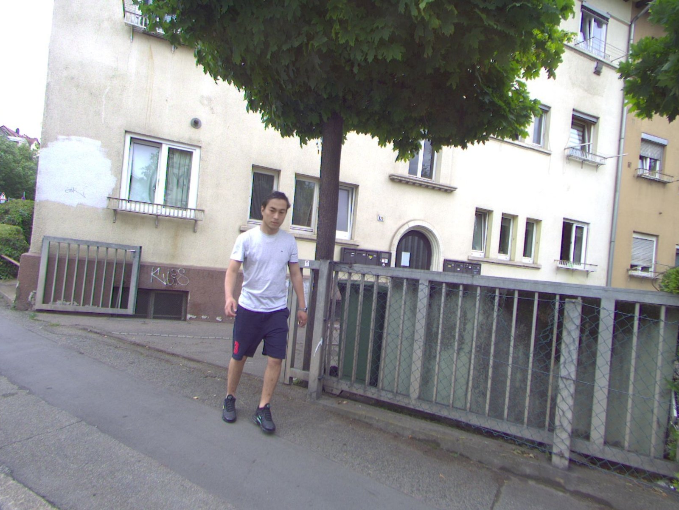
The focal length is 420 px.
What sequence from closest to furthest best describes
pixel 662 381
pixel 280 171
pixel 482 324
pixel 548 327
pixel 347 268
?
pixel 662 381
pixel 548 327
pixel 482 324
pixel 347 268
pixel 280 171

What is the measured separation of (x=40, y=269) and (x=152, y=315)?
1761 millimetres

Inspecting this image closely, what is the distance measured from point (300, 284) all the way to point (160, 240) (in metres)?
4.91

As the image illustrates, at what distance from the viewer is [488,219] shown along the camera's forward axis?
10.5 metres

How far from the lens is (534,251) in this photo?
11165 millimetres

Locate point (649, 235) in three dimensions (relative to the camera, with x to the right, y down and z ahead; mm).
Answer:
(9771, -590, 12906)

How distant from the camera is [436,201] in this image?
972 centimetres

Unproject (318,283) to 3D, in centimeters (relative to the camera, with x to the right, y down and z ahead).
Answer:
(-20, 27, 413)

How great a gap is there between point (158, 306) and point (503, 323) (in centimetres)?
619

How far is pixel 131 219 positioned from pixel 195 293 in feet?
5.23

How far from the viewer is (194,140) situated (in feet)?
25.0

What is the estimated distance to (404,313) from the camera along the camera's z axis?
355cm

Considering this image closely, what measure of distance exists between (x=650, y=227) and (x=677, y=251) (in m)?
1.50

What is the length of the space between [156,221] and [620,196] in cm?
1255

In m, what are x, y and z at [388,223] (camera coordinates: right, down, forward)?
(1.07, -0.66, 9.21)

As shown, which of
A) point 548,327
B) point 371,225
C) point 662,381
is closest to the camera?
point 662,381

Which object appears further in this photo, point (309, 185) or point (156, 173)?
point (309, 185)

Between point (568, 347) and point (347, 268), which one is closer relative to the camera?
point (568, 347)

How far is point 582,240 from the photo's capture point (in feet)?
39.7

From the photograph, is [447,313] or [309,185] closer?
[447,313]

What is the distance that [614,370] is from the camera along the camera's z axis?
2.74 meters

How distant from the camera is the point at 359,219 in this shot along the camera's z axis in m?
8.95

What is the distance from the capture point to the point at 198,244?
7656 millimetres
